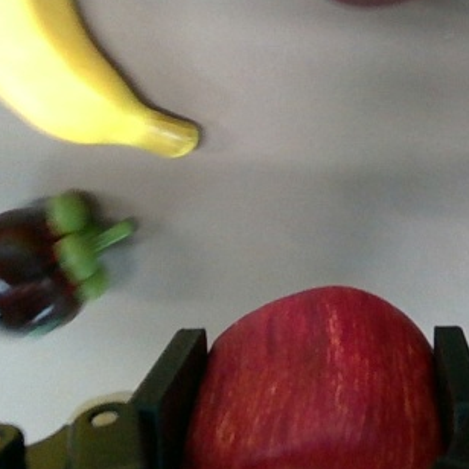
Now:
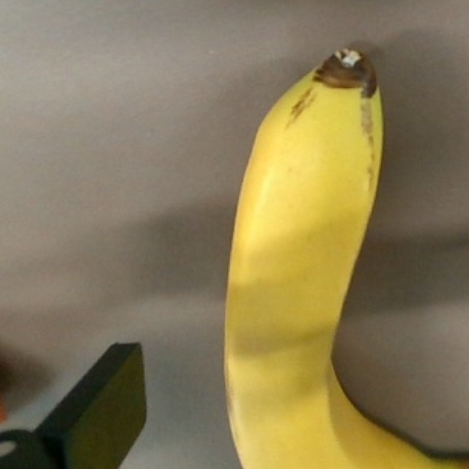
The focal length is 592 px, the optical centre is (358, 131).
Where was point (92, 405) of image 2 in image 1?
on the gripper
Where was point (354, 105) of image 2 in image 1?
out of view
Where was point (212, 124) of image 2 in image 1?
out of view
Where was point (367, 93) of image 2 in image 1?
out of view
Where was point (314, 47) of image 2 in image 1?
out of view
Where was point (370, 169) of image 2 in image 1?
out of view
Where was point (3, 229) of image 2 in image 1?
out of view
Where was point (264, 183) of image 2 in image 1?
out of view
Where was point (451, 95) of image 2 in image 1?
out of view
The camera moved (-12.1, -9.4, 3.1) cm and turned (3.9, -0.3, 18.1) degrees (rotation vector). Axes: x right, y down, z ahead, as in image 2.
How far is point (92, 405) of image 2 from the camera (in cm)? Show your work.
Same point in image 1: it moves with the camera, so can't triangulate
Estimated depth ≈ 12.1 cm
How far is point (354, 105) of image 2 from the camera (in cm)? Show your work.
Same point in image 1: out of view, so can't triangulate
Estimated depth ≈ 15.0 cm
